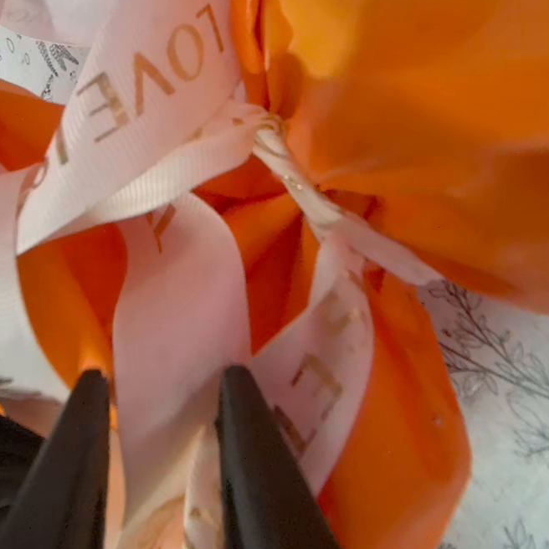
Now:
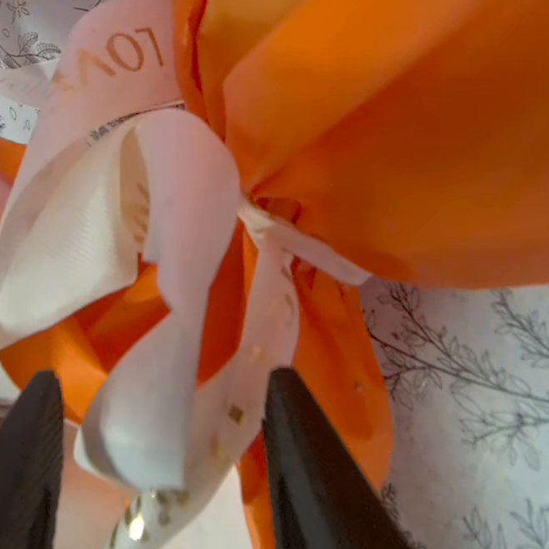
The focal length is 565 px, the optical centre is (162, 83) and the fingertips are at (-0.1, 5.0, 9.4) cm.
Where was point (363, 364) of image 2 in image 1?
[439, 387]
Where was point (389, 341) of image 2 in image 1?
[439, 338]
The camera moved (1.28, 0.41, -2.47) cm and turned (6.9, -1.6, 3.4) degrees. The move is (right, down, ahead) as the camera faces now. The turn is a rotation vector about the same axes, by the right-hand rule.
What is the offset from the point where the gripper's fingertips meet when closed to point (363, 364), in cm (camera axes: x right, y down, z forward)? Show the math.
Match in image 1: (439, 387)
Lens distortion: small
Without the rotation = (439, 387) rotated by (-6.9, 1.6, -3.4) degrees = (502, 467)
Disparity in x = 502 - 363 = 139 px
Pixels from centre = 502 - 162 = 340 px
Depth = (focal length * move right - pixels from centre * move ahead) / disparity = (565 * 1.28 - 340 * (-2.47)) / 139 = (723.2 - (-839.8)) / 139 = 1563 / 139 = 11.2 cm
Right of the camera: about 4.0 cm
Down from the camera: about 5.2 cm
Offset = (right, down, depth) - fingertips = (4.0, 5.2, 11.2) - (-0.1, 5.0, 9.4) = (4.1, 0.2, 1.8) cm
Between the fingers? maybe
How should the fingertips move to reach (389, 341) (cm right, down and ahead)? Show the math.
Match in image 1: (439, 338)
Lens distortion: small
Without the rotation = (439, 338) rotated by (-6.9, 1.6, -3.4) degrees = (496, 410)
Disparity in x = 496 - 389 = 107 px
Pixels from centre = 496 - 162 = 334 px
Depth = (focal length * move right - pixels from centre * move ahead) / disparity = (565 * 1.28 - 334 * (-2.47)) / 107 = (723.2 - (-824.98)) / 107 = 1548.18 / 107 = 14.5 cm
Right of the camera: about 5.8 cm
Down from the camera: about 6.2 cm
Offset = (right, down, depth) - fingertips = (5.8, 6.2, 14.5) - (-0.1, 5.0, 9.4) = (5.9, 1.2, 5.1) cm
Between the fingers? no
